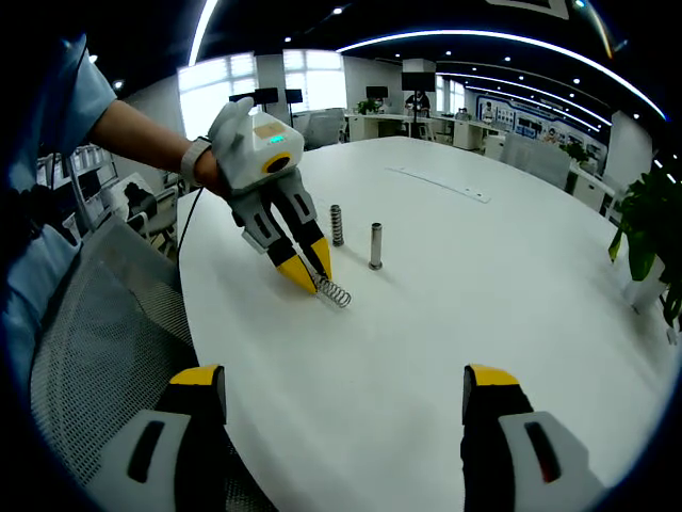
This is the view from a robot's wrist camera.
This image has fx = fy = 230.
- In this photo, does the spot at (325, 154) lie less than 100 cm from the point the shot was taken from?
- Yes
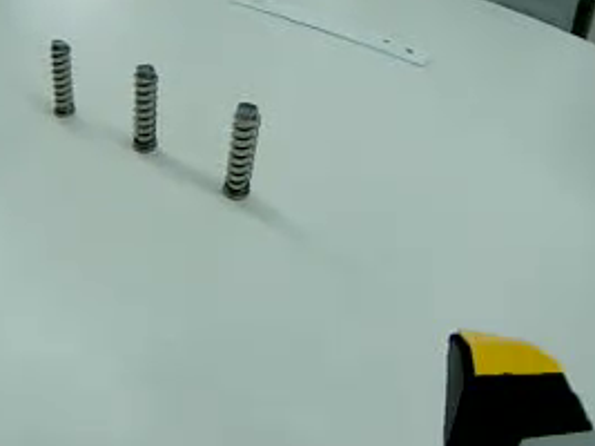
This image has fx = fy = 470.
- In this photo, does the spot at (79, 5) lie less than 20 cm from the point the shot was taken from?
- No
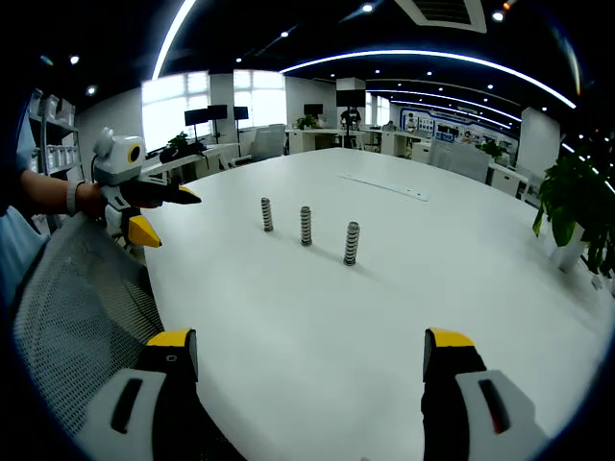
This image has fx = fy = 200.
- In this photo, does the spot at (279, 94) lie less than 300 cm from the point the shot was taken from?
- No
